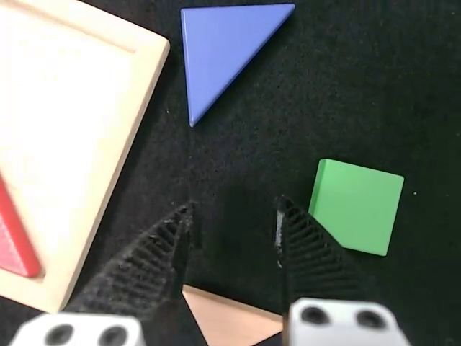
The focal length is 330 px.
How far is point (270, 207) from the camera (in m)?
0.146
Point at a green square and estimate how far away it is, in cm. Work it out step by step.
Location: (354, 201)
Endpoints: (311, 197), (394, 216)
Apparent size = √((394 − 311)² + (216 − 197)²) = 85 px
Actual size ≈ 3.6 cm
Depth = focal length × actual size / apparent size = 330 × 3.6 / 85 = 14.0 cm
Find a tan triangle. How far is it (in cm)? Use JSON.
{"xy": [227, 322], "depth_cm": 14.1}
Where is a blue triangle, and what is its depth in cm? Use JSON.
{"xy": [223, 37], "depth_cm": 13.6}
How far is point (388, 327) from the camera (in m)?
0.075
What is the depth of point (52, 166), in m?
0.141
